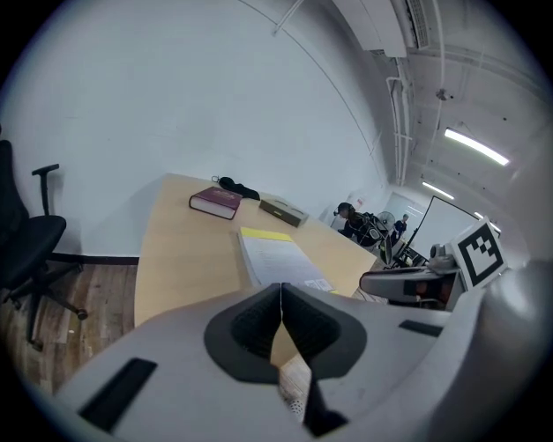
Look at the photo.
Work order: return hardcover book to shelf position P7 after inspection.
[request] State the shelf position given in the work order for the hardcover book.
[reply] The shelf position given is P7.
[request] From point (335, 112), how far is the book @ (275, 255)? Answer in millimetres.
[reply] Roughly 1725 millimeters
[request] how much deeper in the frame is point (261, 175) than point (160, 253)
Answer in millimetres.
[reply] Roughly 900 millimeters
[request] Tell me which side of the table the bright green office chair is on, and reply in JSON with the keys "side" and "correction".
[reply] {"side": "left", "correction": "The office chair is black, not bright green."}
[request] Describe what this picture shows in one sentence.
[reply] A wide-angle view past a gripper shows a light wooden table against a white wall with a dark red book, a stack of papers and a few other items on it, a black office chair to the left, and people and equipment in the background to the right.
[request] How do point (353, 247) and the book @ (275, 255) compare, which is closer to the camera?
[reply] The book @ (275, 255)
[request] Distance between point (353, 247) and point (202, 128) please
Answer in millimetres.
[reply] Roughly 1150 millimeters
